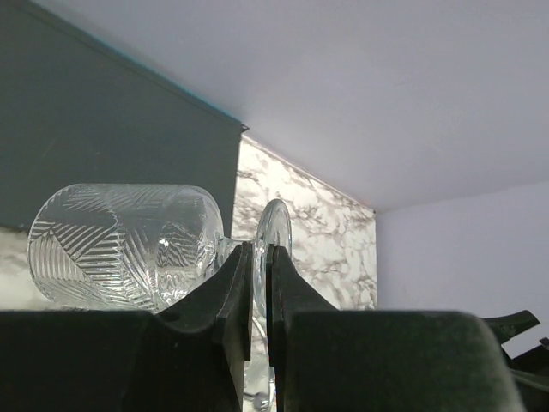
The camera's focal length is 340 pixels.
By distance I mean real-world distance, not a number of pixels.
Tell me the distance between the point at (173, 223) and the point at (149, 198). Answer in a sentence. The real-world distance between the point at (173, 223) and the point at (149, 198) is approximately 1.8 cm.
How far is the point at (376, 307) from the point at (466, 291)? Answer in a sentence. The Euclidean distance from the point at (376, 307) to the point at (466, 291) measures 25.1 cm.
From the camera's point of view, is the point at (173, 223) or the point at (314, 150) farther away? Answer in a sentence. Between the point at (314, 150) and the point at (173, 223), the one lying at greater depth is the point at (314, 150).
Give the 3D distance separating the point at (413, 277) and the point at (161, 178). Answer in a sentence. In the real scene, the point at (413, 277) and the point at (161, 178) are separated by 80.0 cm, point to point.
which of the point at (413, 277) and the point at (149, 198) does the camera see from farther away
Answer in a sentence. Between the point at (413, 277) and the point at (149, 198), the greater distance from the camera belongs to the point at (413, 277).
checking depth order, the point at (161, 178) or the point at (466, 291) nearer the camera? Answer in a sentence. Between the point at (161, 178) and the point at (466, 291), the one more in the foreground is the point at (161, 178).
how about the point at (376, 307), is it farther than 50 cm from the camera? Yes
